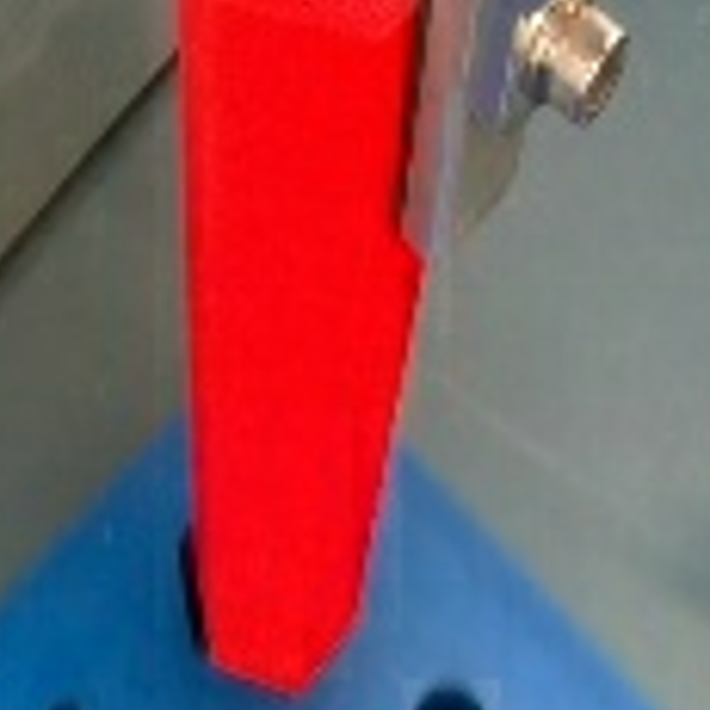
Operator: Length of the straight line joining the surface at column 564, row 342 and the surface at column 336, row 571? In centimetres, please. Answer in a sentence.
Robot: The segment joining the surface at column 564, row 342 and the surface at column 336, row 571 has a length of 17.3 cm.
Operator: How far from the camera would you say the surface at column 614, row 46 is? In centimetres, please. Answer in a sentence.
Robot: By my estimate, the surface at column 614, row 46 is 10.8 cm from the camera.
Operator: Which is nearest the camera out of the surface at column 435, row 324 and the surface at column 336, row 571? Answer in a sentence.
Robot: When the surface at column 435, row 324 and the surface at column 336, row 571 are compared by distance to the camera, the closer is the surface at column 336, row 571.
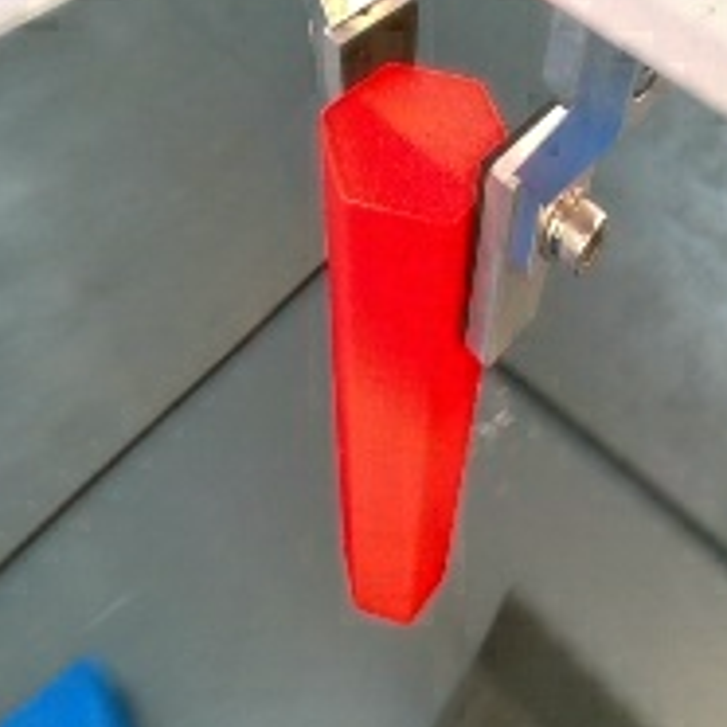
Operator: Length of the straight line joining the surface at column 439, row 119 and the surface at column 486, row 506? In centimetres, please. Answer in a sentence.
Robot: The segment joining the surface at column 439, row 119 and the surface at column 486, row 506 has a length of 30.2 cm.
Operator: How far from the camera would you say the surface at column 486, row 392 is? In centimetres, please. Answer in a sentence.
Robot: By my estimate, the surface at column 486, row 392 is 44.9 cm from the camera.
Operator: Which is nearest the camera out of the surface at column 486, row 506 and the surface at column 326, row 365? Answer in a sentence.
Robot: When the surface at column 486, row 506 and the surface at column 326, row 365 are compared by distance to the camera, the closer is the surface at column 486, row 506.
